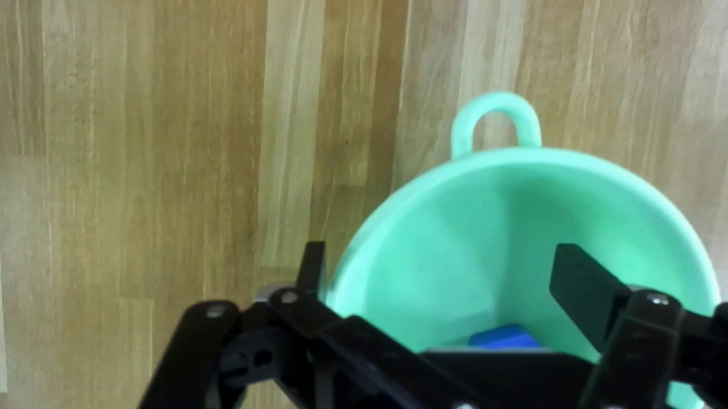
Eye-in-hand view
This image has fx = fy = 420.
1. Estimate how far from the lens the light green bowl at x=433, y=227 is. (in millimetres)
Somewhere near 216 mm.
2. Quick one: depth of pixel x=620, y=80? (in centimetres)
I'd say 20.4 cm.
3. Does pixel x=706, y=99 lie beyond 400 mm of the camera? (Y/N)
N.
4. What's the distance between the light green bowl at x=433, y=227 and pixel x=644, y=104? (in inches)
I get 4.7 in.
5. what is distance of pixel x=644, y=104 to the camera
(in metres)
I'd estimate 0.206 m.
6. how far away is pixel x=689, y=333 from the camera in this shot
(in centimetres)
That's 11.1 cm.
